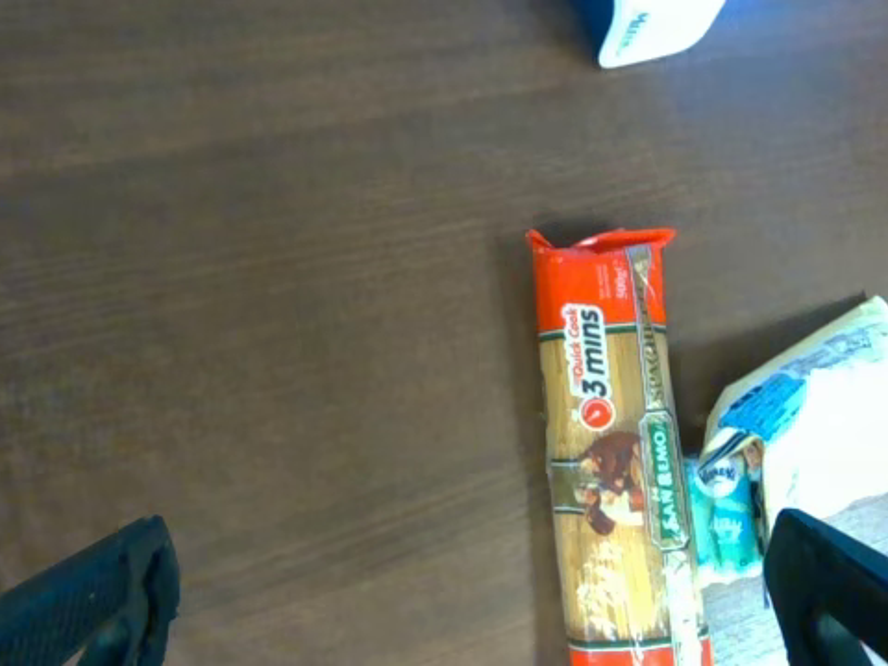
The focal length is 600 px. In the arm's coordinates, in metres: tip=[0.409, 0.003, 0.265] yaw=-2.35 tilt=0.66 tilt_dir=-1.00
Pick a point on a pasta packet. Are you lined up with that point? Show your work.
Pasta packet: at (624, 444)
Going straight down, the gripper lands at: (395, 471)
Gap right in the image ≈ 0.132 m
Gap up in the image ≈ 0.017 m
Image right, in the arm's axes = (cos(yaw), sin(yaw)) = (cos(-2.35), sin(-2.35)) = (-0.703, -0.711)
Image up, in the arm's axes = (-sin(yaw), cos(yaw)) = (0.711, -0.703)
Move = gap right * image right + gap up * image up = 0.132 * (-0.703, -0.711) + 0.017 * (0.711, -0.703) = (-0.081, -0.106) m
Goal = tip + move = (0.409, 0.003) + (-0.081, -0.106) = (0.328, -0.103) m
Distance to move = sqrt((-0.081)^2 + (-0.106)^2) = 0.133 m
Lined up (within 0.02 m)? 0.133 >= 0.02, so no
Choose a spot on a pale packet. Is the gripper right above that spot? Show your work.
Pale packet: at (853, 424)
Going straight down, the gripper lands at: (395, 471)
Gap right in the image ≈ 0.275 m
Gap up in the image ≈ 0.030 m
Image right, in the arm's axes = (cos(yaw), sin(yaw)) = (cos(-2.35), sin(-2.35)) = (-0.703, -0.711)
Image up, in the arm's axes = (-sin(yaw), cos(yaw)) = (0.711, -0.703)
Move = gap right * image right + gap up * image up = 0.275 * (-0.703, -0.711) + 0.030 * (0.711, -0.703) = (-0.172, -0.217) m
Goal = tip + move = (0.409, 0.003) + (-0.172, -0.217) = (0.237, -0.214) m
Distance to move = sqrt((-0.172)^2 + (-0.217)^2) = 0.277 m
Lined up (within 0.02 m)? 0.277 >= 0.02, so no
